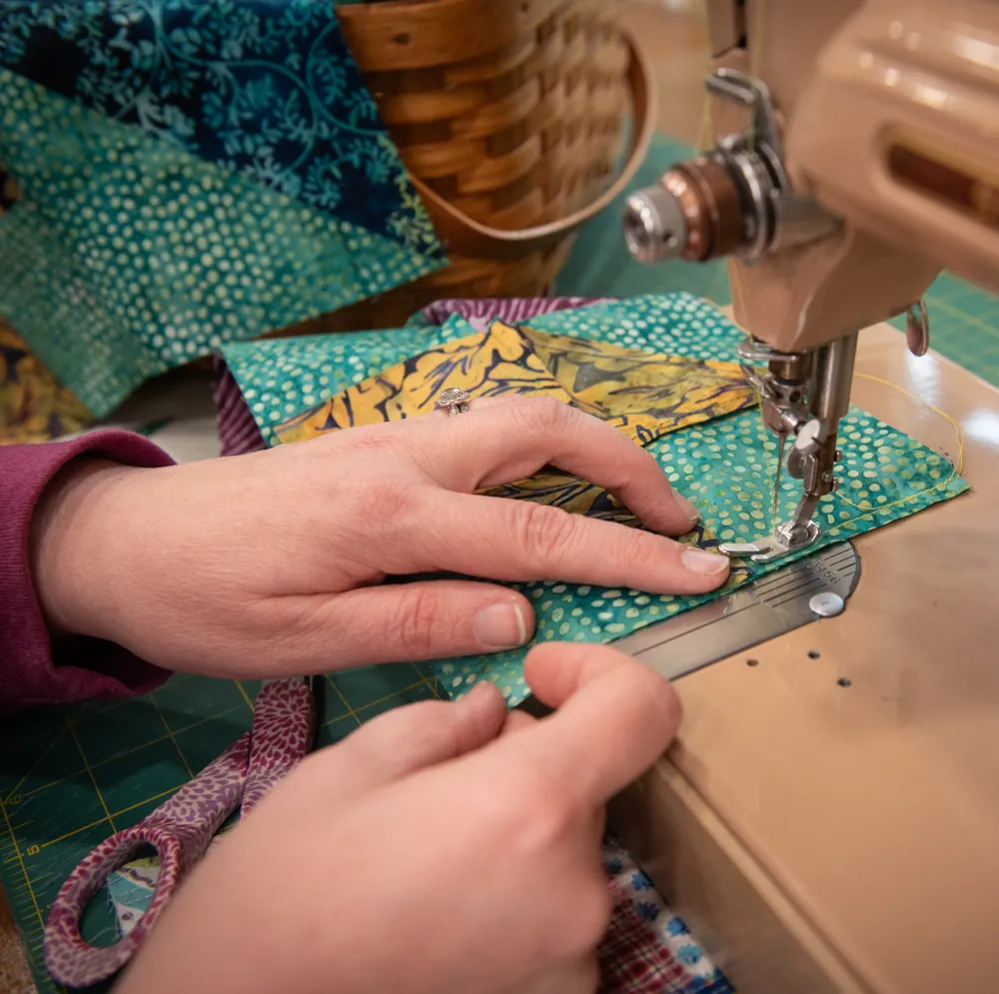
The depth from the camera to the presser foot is 367 millimetres.
